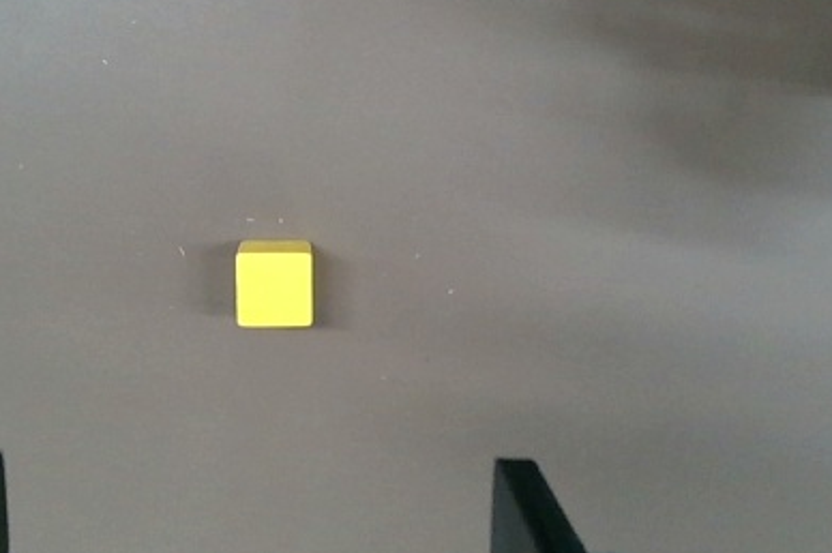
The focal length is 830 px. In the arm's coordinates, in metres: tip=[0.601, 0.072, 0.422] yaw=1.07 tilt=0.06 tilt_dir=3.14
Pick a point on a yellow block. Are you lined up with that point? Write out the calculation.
Yellow block: pixel (271, 268)
Where the gripper would land: (308, 222)
Gap right in the picture ≈ -0.023 m
Gap up in the picture ≈ -0.024 m
Picture right, in the arm's axes = (cos(yaw), sin(yaw)) = (cos(1.07), sin(1.07)) = (0.480, 0.877)
Picture up, in the arm's axes = (-sin(yaw), cos(yaw)) = (-0.877, 0.480)
Move = gap right × picture right + gap up × picture up = -0.023 × (0.480, 0.877) + (-0.024) × (-0.877, 0.480) = (0.010, -0.032) m
Goal = tip + move = (0.601, 0.072) + (0.010, -0.032) = (0.611, 0.040) m
Length of the move = √(0.010² + (-0.032)²) = 0.034 m
Lined up (within 0.02 m)? 0.034 ≥ 0.02, so no
